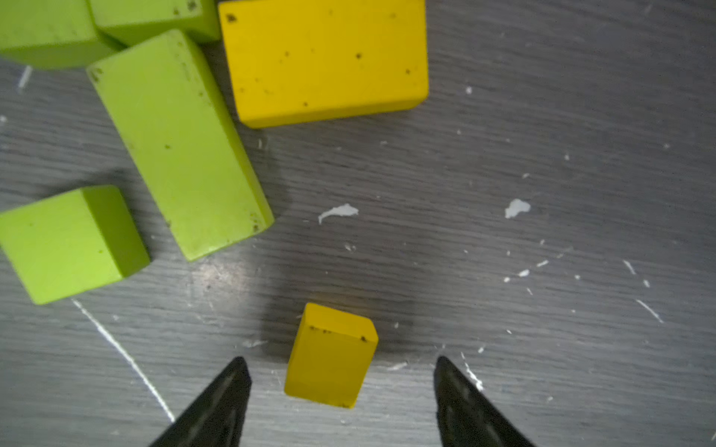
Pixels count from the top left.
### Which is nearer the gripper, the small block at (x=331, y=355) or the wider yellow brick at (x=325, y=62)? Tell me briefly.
The closer one is the small block.

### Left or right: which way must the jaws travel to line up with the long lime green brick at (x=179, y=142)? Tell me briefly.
Should be left.

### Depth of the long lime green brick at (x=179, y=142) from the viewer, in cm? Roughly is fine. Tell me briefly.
I'd estimate 8 cm.

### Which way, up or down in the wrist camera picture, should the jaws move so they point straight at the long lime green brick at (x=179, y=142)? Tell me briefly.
It has to go up to point at the long lime green brick at (x=179, y=142).

